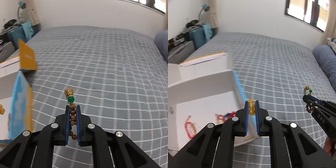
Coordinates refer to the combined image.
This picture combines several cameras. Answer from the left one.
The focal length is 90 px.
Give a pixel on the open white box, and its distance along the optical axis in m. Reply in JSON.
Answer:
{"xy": [3, 125], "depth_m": 0.221}

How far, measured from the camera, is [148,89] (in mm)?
346

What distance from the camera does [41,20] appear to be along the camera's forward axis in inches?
37.42

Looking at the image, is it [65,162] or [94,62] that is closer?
[65,162]

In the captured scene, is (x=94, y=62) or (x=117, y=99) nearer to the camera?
(x=117, y=99)

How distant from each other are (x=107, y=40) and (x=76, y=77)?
1.749 ft

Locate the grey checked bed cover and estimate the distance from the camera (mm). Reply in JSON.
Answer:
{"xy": [108, 78], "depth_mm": 397}

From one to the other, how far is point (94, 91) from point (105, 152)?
0.303m

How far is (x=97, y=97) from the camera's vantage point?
0.323 metres

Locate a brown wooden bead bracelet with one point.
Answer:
[72,114]

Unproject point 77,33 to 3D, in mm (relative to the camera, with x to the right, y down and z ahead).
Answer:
(-56, -525, 828)

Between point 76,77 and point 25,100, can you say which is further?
point 76,77

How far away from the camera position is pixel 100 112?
27.9 centimetres

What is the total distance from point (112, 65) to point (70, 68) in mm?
228

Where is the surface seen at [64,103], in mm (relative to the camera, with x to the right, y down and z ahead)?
(-68, 67, 305)

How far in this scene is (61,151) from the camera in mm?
195

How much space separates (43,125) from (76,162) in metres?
0.152

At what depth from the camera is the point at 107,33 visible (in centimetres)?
78.8

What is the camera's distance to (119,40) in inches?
28.21

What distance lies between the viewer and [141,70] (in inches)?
17.73
